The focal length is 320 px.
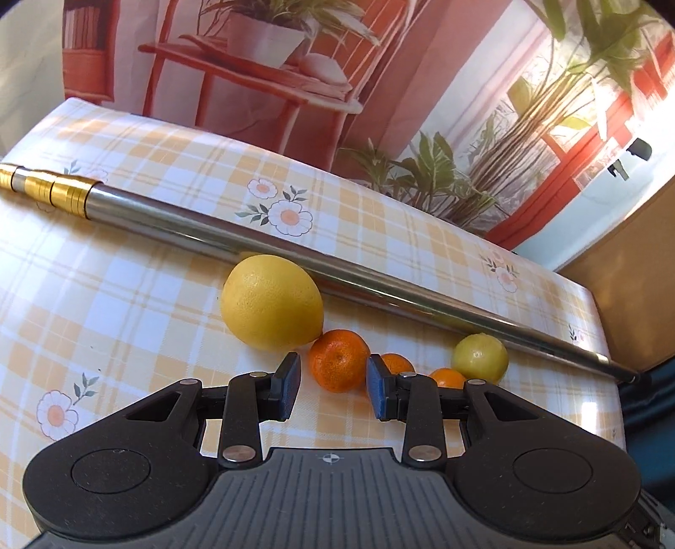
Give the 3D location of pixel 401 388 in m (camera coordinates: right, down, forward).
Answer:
(0.026, 0.037, 0.109)

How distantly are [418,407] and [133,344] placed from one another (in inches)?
6.54

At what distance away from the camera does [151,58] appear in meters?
0.425

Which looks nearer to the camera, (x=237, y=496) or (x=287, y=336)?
(x=237, y=496)

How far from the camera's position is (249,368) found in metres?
0.187

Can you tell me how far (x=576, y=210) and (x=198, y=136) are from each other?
76.5 centimetres

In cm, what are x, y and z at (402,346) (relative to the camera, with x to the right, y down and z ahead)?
(5.5, 4.7, 23.7)

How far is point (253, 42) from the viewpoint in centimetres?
41.4

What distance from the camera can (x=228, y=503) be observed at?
0.143 feet

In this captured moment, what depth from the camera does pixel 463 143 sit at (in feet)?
1.719

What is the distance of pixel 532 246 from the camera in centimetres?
67.2

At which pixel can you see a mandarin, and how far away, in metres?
(338, 359), 0.182 metres

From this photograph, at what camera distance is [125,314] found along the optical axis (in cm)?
16.9

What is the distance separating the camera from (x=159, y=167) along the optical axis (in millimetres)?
237

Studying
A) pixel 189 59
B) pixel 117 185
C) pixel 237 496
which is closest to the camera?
pixel 237 496

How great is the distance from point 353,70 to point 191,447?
0.568 metres

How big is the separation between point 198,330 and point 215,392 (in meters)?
0.099

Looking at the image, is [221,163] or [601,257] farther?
[601,257]
